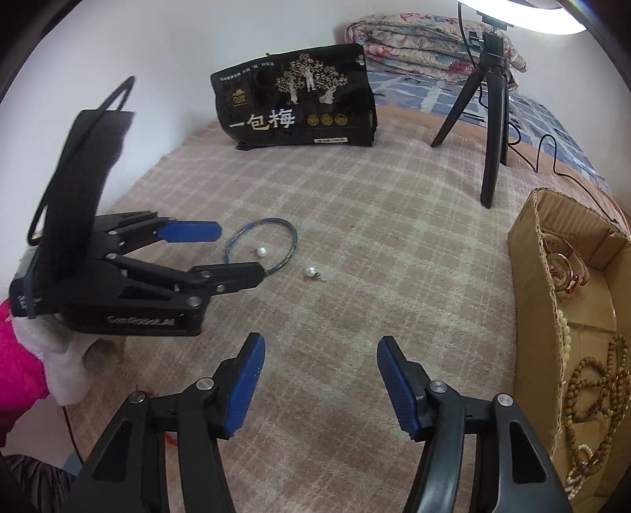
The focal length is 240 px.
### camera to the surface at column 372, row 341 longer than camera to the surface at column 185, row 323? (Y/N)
Y

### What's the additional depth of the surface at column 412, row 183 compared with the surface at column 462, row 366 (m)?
0.106 m

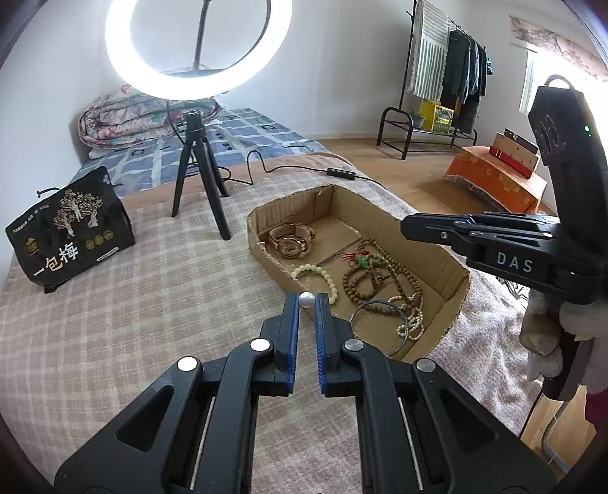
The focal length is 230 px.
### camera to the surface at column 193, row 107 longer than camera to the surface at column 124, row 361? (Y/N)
Y

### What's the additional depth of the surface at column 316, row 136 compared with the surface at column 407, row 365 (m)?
1.756 m

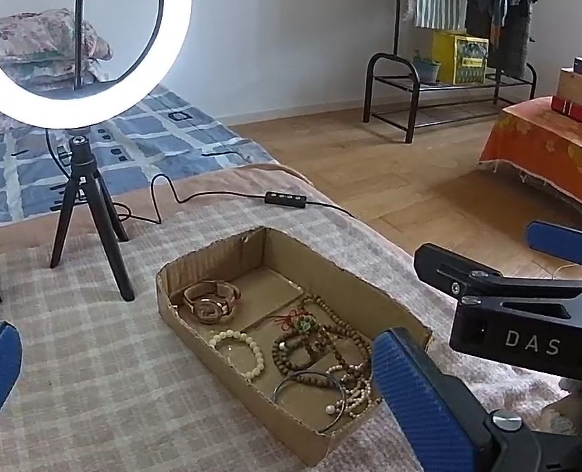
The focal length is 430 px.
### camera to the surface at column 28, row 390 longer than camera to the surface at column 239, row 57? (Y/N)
N

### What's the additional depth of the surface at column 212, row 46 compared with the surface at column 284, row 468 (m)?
1.411 m

